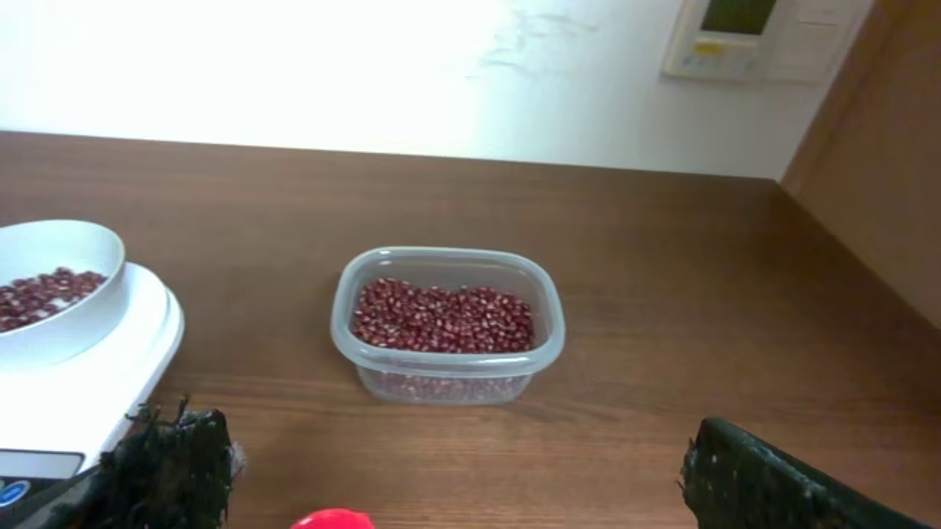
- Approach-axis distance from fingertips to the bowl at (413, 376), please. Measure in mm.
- That'd be 191 mm.
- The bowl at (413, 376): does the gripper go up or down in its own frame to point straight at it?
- Move down.
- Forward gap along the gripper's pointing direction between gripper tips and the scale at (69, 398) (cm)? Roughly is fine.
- Close to 17 cm.
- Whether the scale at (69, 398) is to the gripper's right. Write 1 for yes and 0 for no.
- 0
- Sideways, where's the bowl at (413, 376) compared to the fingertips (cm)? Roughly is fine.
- From here, 4 cm left.
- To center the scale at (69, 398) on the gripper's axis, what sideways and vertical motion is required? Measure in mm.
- It's 258 mm left and 135 mm down.
